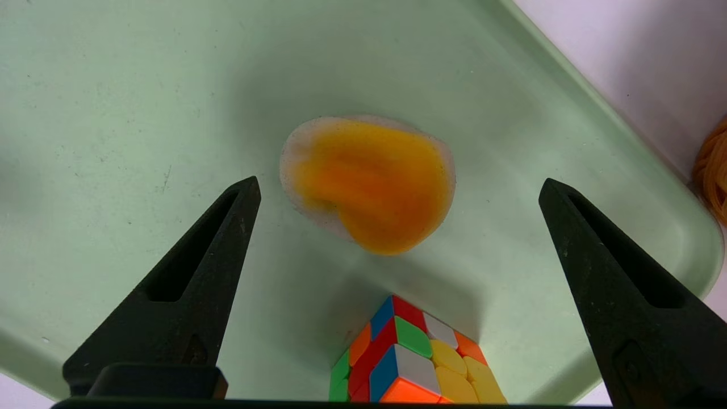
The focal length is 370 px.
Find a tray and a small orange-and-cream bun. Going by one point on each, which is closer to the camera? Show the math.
Tray: at (160, 90), depth ≈ 14.9 cm
Small orange-and-cream bun: at (370, 179), depth ≈ 11.9 cm
Comparison: 11.9 < 14.9
Closer to the camera: small orange-and-cream bun
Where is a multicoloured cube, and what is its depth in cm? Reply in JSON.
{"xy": [410, 361], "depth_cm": 13.7}
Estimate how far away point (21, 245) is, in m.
0.168
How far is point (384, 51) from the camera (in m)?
0.147
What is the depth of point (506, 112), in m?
0.154
